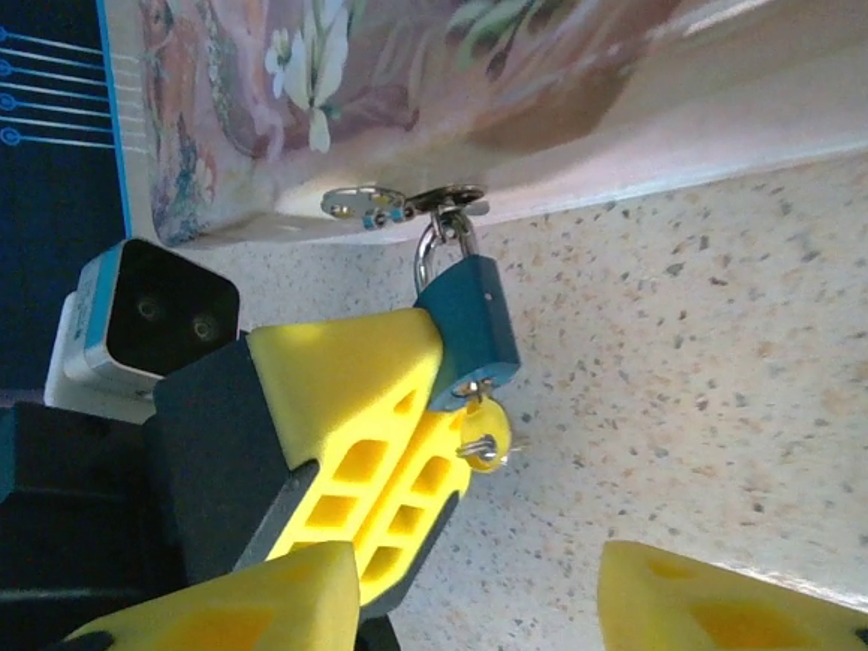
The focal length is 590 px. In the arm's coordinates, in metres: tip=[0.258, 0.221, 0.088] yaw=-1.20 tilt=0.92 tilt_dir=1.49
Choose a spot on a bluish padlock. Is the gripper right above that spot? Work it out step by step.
Bluish padlock: pixel (464, 301)
Going straight down, the gripper lands at: (725, 469)
Error right in the picture ≈ -0.022 m
Error up in the picture ≈ 0.043 m
Picture right, in the arm's axes = (cos(yaw), sin(yaw)) = (cos(-1.20), sin(-1.20)) = (0.362, -0.932)
Picture up, in the arm's axes = (-sin(yaw), cos(yaw)) = (0.932, 0.362)
Move = error right × picture right + error up × picture up = -0.022 × (0.362, -0.932) + 0.043 × (0.932, 0.362) = (0.032, 0.036) m
Goal = tip + move = (0.258, 0.221) + (0.032, 0.036) = (0.290, 0.257) m
Distance to move = √(0.032² + 0.036²) = 0.048 m
Lined up (within 0.02 m)? 0.048 ≥ 0.02, so no
